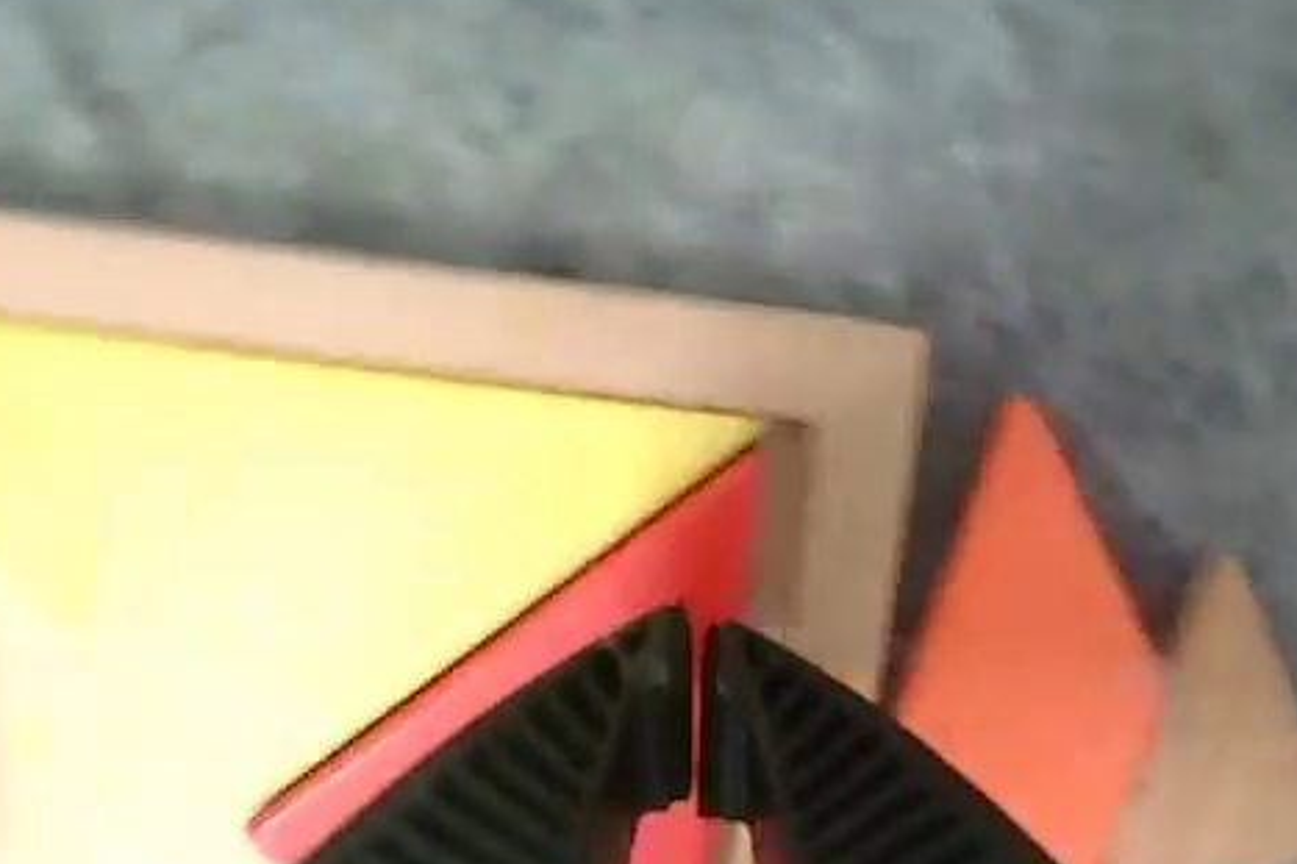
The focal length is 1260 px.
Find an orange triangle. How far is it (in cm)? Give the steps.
Pixel: (1031, 679)
Edges: (935, 598), (1158, 676)
Apparent size = √((1158 − 935)² + (676 − 598)²) = 236 px
Actual size ≈ 2.4 cm
Distance = focal length × actual size / apparent size = 1260 × 2.4 / 236 = 12.8 cm
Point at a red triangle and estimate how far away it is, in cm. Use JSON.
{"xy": [687, 559], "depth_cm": 12.9}
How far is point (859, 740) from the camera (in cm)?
10.7
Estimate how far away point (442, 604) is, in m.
0.13
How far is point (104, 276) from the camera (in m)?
0.12
